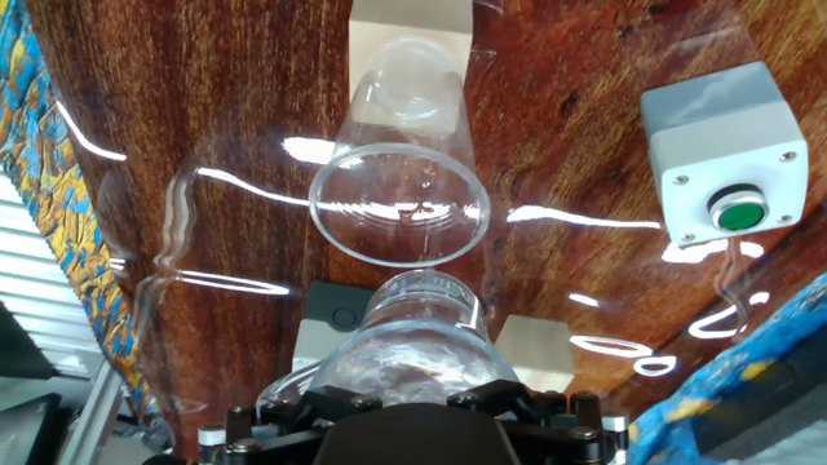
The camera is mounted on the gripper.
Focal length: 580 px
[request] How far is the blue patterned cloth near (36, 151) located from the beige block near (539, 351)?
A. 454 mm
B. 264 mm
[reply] A.
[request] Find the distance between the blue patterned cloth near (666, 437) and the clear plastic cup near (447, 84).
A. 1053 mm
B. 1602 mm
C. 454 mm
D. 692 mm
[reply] D.
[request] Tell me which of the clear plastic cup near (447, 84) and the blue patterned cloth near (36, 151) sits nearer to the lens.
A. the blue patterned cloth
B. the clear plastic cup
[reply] B.
